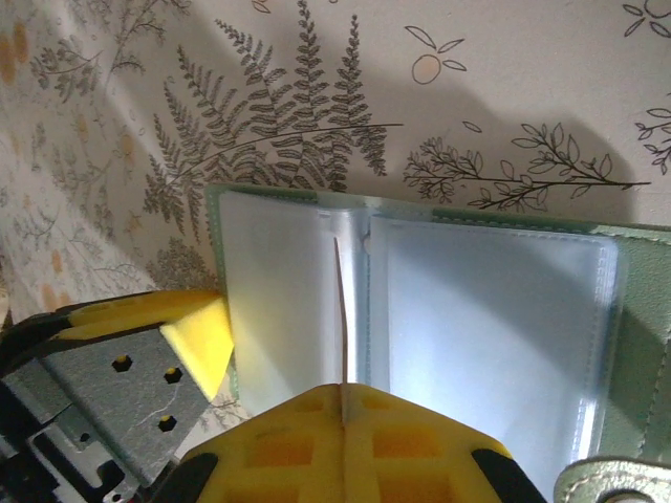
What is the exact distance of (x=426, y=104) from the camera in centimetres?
11.6

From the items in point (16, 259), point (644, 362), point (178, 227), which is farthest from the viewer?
point (16, 259)

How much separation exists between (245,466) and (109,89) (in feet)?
0.769

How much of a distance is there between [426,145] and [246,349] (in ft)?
0.364

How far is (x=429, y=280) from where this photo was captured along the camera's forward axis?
116mm

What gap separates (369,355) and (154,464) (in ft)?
0.290

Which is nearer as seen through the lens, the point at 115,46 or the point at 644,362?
the point at 644,362

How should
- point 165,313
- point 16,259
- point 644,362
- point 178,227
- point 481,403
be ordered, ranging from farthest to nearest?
1. point 16,259
2. point 178,227
3. point 165,313
4. point 481,403
5. point 644,362

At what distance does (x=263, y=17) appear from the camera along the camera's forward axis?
14.7 cm

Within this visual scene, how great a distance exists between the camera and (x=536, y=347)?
0.103m

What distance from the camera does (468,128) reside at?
110 millimetres

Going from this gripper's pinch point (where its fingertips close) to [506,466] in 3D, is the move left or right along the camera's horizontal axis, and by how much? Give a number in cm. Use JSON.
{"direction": "right", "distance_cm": 2.3}

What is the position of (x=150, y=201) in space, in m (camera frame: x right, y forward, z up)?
(-0.102, 0.221, 0.027)

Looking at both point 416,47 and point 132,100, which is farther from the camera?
point 132,100

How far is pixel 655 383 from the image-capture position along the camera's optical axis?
0.294 feet

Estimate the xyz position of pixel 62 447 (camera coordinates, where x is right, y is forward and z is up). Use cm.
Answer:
(-9.3, 13.6, -6.6)

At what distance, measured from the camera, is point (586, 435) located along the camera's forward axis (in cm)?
10.0

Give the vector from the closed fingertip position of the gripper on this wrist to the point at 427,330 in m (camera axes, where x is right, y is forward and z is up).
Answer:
(0.025, 0.026, 0.012)

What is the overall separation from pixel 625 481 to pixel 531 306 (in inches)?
1.66

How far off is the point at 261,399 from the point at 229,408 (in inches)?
1.89

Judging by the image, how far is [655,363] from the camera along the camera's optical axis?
0.292 feet

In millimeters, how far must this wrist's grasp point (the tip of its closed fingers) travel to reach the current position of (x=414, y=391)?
41

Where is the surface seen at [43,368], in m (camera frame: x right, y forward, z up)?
(-0.095, 0.131, -0.038)

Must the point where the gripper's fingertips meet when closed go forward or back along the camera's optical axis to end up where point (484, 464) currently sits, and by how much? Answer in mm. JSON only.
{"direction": "back", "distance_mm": 34}

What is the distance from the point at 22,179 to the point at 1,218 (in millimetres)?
100

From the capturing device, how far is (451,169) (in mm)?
115

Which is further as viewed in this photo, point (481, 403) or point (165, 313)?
point (165, 313)
